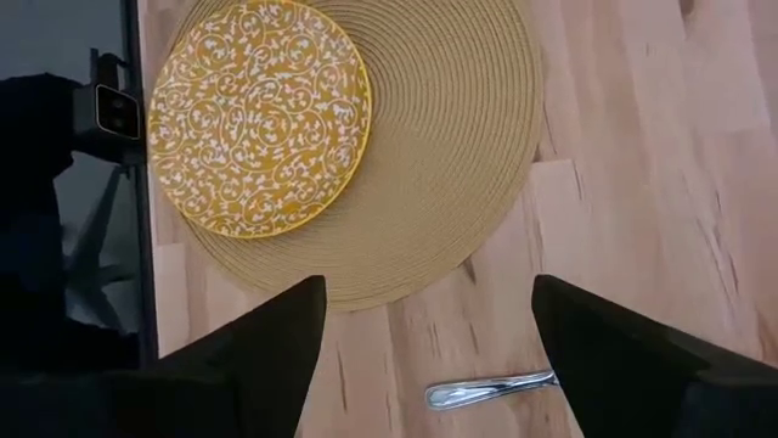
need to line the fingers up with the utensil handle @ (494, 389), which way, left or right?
right
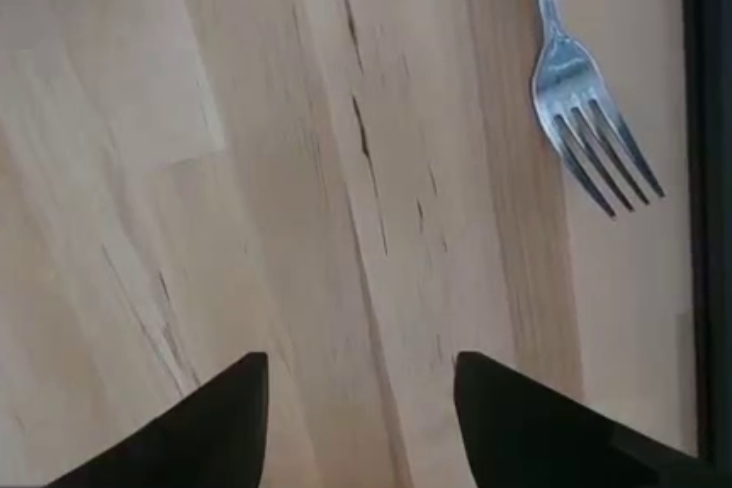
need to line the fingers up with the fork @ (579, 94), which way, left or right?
right
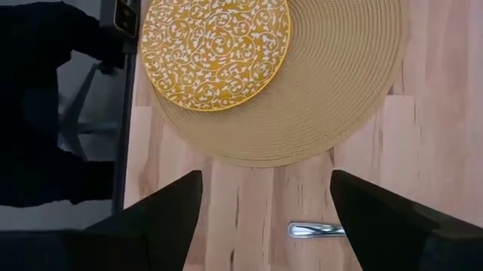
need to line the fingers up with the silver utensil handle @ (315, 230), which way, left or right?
right
